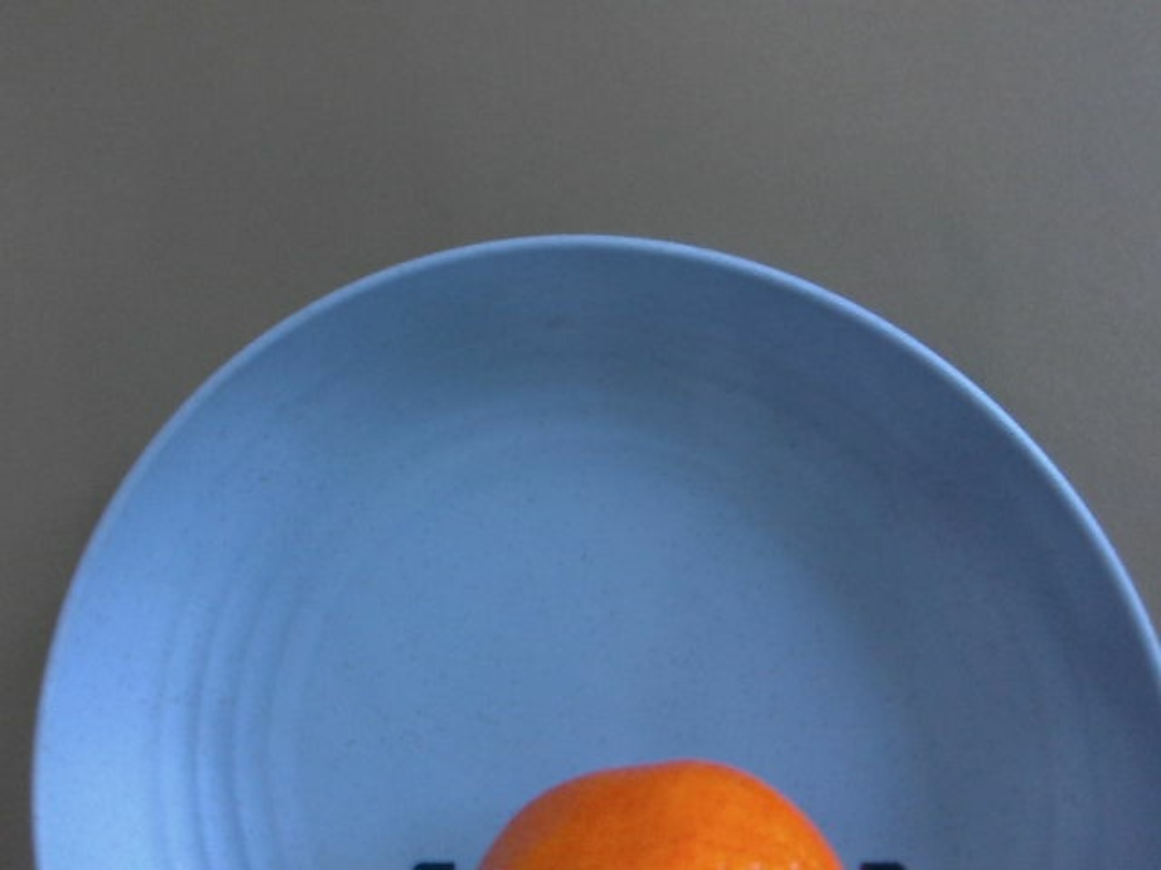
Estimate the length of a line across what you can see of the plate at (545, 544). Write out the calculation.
Actual size ≈ 20.5 cm
Edge pixels: (86, 553), (1114, 553)
Apparent size = 1114 - 86 = 1028 px
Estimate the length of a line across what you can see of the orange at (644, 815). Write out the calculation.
Actual size ≈ 6.0 cm
Edge pixels: (516, 815), (806, 815)
Apparent size = 806 - 516 = 290 px
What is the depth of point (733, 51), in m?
0.190
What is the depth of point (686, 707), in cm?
18.2
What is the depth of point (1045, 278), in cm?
17.7
